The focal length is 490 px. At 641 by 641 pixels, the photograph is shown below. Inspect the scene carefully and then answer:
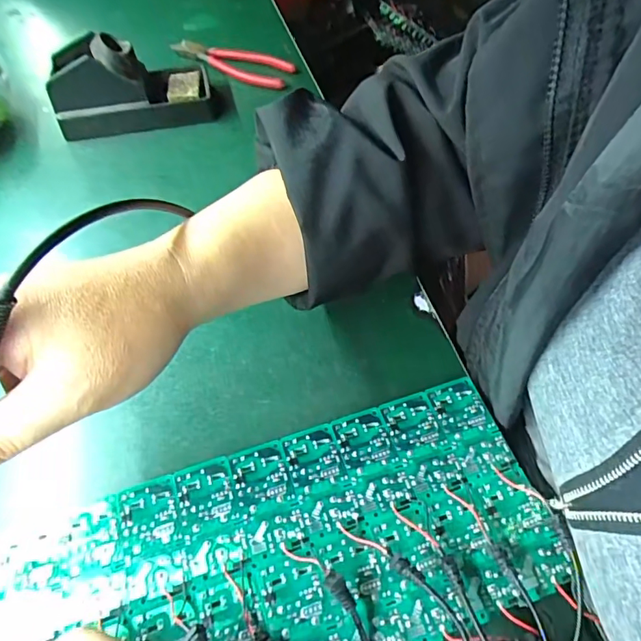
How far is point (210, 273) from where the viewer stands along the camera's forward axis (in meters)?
0.233

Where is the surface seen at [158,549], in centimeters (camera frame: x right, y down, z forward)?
(-9.0, 12.8, 27.2)

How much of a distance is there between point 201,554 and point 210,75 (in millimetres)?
515

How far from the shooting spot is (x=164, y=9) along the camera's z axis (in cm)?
71.4

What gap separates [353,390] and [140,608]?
7.11 inches

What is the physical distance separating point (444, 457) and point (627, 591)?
11.2 centimetres

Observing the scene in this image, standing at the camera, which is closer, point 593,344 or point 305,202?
point 593,344

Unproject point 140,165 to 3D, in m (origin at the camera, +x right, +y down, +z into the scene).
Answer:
(-0.177, -0.153, 0.481)

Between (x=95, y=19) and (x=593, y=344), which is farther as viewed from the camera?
(x=95, y=19)

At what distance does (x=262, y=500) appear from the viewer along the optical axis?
0.285 m

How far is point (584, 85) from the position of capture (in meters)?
0.219

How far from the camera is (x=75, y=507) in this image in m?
0.286

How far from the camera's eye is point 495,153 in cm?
26.2

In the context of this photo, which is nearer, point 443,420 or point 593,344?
point 593,344

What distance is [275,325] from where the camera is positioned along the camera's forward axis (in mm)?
373

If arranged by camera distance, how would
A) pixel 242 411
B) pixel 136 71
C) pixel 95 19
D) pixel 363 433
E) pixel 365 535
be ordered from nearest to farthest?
1. pixel 365 535
2. pixel 363 433
3. pixel 242 411
4. pixel 136 71
5. pixel 95 19

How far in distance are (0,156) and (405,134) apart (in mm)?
427

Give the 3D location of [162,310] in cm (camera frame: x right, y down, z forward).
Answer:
(-7.0, -0.4, 21.8)

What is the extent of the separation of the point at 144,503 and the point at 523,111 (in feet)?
0.966

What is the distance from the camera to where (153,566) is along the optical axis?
0.267m

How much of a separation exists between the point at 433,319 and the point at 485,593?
189 mm

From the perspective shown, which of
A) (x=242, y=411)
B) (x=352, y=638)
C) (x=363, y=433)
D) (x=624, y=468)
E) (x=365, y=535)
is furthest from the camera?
(x=242, y=411)

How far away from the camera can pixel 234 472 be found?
293 millimetres
